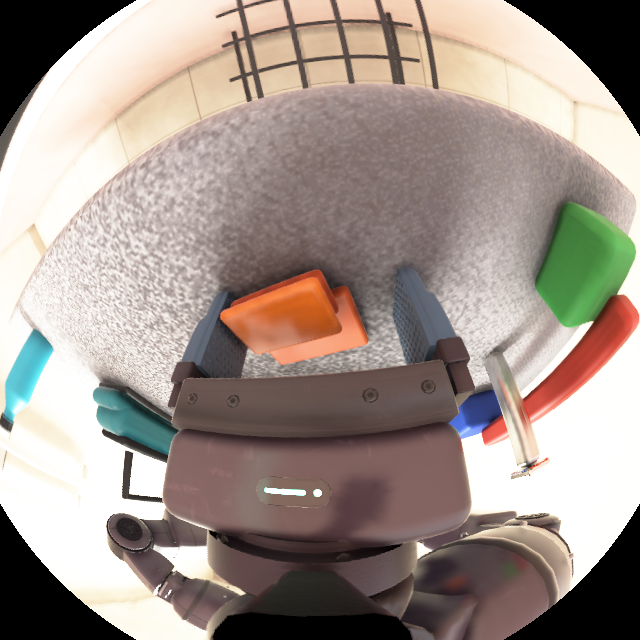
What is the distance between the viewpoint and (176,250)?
102 mm

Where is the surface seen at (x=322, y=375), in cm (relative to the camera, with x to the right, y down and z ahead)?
(0.1, 1.7, 6.8)

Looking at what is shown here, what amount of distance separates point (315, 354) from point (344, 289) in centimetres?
5.8

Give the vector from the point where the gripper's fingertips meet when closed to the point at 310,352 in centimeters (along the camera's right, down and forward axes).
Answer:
(-0.4, 3.2, 2.3)

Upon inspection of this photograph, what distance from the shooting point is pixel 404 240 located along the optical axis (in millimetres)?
101

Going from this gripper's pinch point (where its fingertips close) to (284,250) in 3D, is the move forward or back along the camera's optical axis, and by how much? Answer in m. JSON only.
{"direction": "back", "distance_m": 0.025}

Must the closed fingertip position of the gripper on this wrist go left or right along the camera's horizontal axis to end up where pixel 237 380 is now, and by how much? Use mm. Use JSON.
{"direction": "left", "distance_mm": 25}

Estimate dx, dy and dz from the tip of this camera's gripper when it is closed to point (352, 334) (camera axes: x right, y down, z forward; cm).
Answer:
(2.4, 1.9, 0.9)

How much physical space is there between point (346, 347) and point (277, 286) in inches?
2.65

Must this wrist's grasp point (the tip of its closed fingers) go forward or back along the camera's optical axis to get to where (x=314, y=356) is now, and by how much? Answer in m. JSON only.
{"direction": "forward", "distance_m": 0.026}

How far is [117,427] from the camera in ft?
0.708

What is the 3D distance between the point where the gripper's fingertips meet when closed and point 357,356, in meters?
0.065

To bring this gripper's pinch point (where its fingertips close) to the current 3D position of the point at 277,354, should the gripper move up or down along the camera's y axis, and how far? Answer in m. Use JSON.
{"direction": "down", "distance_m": 0.034}

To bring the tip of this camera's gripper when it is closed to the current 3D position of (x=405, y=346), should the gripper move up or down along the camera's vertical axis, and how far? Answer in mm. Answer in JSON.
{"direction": "down", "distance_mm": 24}

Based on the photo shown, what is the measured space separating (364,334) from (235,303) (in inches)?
3.19

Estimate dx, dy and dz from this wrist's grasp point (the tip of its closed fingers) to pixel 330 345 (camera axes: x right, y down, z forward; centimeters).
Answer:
(1.0, 2.7, 1.7)

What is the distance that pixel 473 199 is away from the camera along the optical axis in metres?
0.080

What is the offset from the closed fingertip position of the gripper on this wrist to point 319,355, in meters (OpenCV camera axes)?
(0.003, 0.035, 0.025)

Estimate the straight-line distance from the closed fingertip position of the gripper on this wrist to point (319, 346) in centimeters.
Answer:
3.3

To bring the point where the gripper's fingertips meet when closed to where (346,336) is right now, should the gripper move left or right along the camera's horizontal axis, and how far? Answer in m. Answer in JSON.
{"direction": "right", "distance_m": 0.020}
